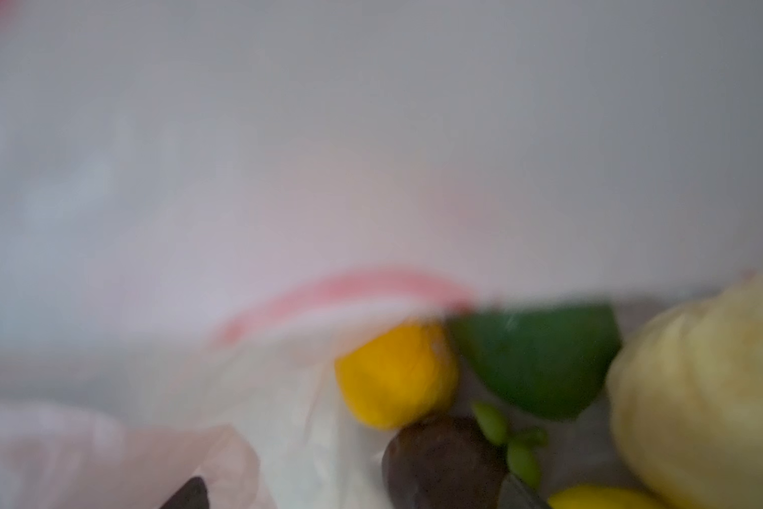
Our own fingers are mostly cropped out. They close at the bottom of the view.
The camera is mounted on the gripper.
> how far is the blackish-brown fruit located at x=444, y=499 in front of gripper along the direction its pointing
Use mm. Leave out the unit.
24
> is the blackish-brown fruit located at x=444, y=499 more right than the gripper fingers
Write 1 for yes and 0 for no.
1
